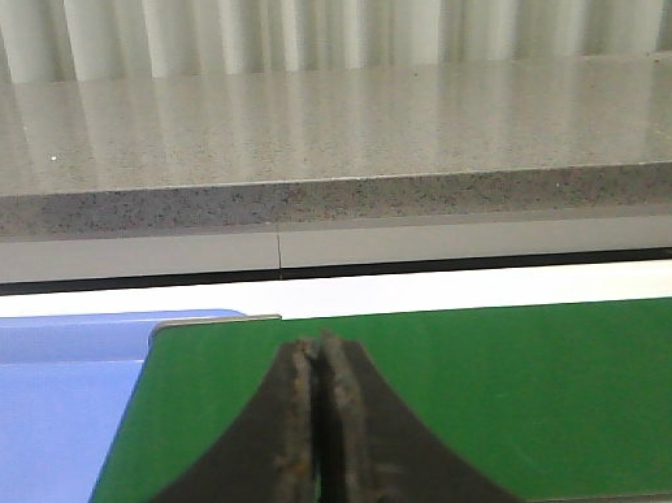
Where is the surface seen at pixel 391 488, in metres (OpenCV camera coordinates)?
(0.006, 0.026, 0.071)

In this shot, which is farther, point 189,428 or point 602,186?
point 602,186

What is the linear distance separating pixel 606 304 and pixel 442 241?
0.706 feet

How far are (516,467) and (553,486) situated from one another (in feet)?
0.052

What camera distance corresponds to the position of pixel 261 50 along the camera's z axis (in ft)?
3.467

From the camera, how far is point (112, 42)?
1043 millimetres

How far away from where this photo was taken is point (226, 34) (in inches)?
40.21

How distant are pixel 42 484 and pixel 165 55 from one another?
833 millimetres

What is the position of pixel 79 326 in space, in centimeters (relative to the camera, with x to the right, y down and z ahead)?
(-18.7, 5.5, 46.4)

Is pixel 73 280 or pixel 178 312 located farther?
pixel 73 280

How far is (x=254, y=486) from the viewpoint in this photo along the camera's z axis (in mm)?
70

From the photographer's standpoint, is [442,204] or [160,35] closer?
[442,204]

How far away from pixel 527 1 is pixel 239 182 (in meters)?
0.763

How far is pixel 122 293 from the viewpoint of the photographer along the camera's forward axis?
575 millimetres

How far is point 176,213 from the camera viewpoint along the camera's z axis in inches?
21.91

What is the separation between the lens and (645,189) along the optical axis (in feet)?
1.858

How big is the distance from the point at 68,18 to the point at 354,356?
42.74 inches

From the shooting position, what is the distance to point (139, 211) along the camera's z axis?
0.554m

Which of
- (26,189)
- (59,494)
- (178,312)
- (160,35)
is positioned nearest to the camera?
(59,494)

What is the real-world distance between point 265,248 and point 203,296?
71 millimetres

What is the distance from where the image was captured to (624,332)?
1.191 feet

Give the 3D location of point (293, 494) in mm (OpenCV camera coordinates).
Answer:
(-5, 26, 69)

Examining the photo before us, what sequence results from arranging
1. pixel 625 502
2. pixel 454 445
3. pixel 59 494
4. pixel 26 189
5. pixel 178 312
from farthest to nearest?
pixel 26 189 → pixel 178 312 → pixel 59 494 → pixel 454 445 → pixel 625 502
